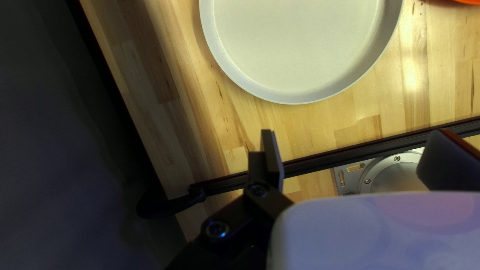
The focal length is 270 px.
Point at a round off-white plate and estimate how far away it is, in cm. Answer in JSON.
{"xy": [295, 48], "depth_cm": 36.1}
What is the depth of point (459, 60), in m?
0.36
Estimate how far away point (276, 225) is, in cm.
7.7
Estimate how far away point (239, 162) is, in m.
0.43
